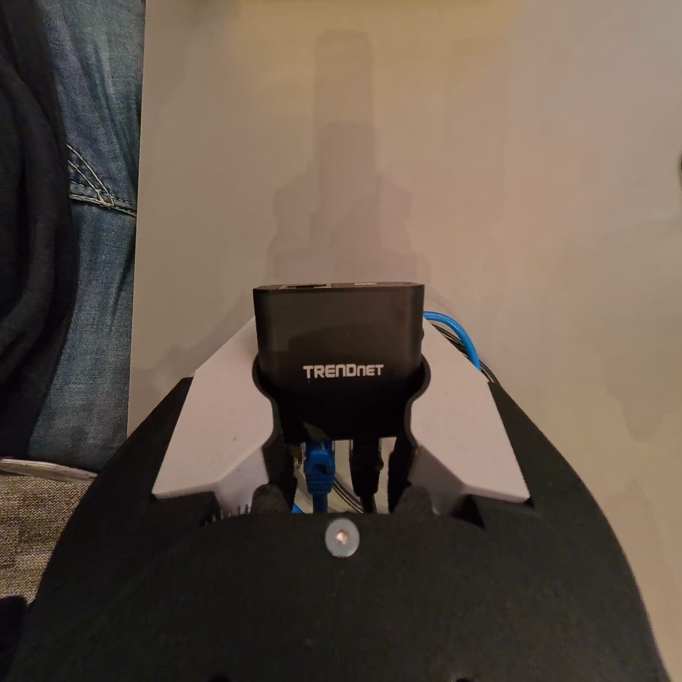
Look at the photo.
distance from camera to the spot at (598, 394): 217mm
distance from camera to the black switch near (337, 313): 84mm
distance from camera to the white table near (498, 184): 238mm
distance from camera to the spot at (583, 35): 258mm
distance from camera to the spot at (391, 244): 229mm
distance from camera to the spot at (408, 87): 248mm
